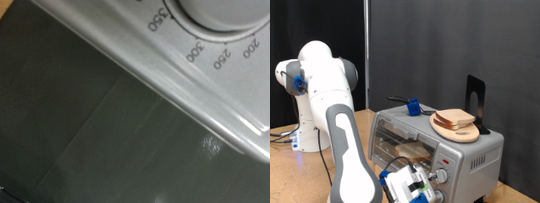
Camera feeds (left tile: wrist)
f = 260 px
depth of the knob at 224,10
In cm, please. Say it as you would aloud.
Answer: Seven centimetres
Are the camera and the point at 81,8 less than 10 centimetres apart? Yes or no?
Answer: Yes
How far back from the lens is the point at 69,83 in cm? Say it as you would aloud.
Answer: Forty centimetres
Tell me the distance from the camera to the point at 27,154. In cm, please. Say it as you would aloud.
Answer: Forty-two centimetres
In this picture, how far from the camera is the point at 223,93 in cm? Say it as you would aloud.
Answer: Eight centimetres
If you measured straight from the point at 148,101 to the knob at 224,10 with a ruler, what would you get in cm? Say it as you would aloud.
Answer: Thirty-five centimetres
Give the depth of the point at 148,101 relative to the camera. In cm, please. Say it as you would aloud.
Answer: Forty-two centimetres
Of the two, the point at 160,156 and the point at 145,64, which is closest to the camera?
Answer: The point at 145,64
